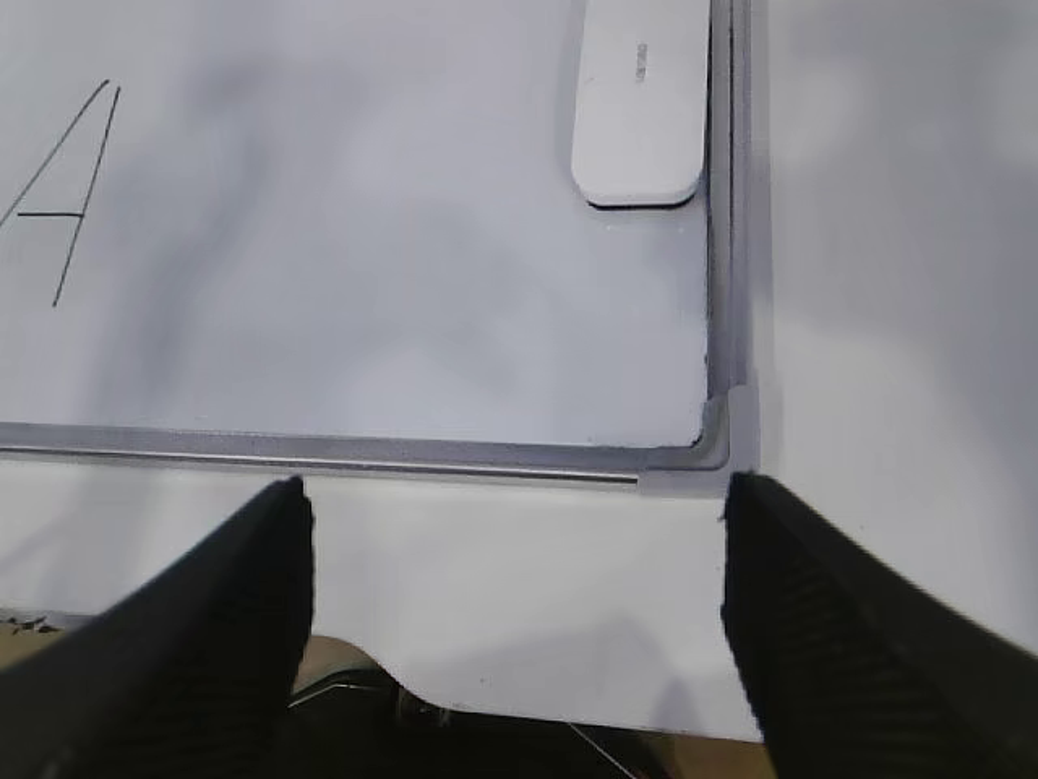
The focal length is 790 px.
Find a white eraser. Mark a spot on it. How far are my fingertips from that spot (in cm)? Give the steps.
Where the fingertips would meet: pixel (515, 526), depth ≈ 12.1 cm
White eraser: pixel (639, 129), depth ≈ 38.1 cm
Ahead = object depth - fingertip depth = 38.1 - 12.1 = 26.0 cm
Right of the fingertips ≈ 5.7 cm
Down from the fingertips ≈ -13.6 cm
Total distance = sqrt(ahead^2 + right^2 + down^2) = sqrt(26.0^2 + 5.7^2 + (-13.6)^2) = 29.9 cm
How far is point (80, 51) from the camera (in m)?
0.507
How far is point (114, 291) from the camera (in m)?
0.435
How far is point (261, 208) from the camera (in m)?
0.435
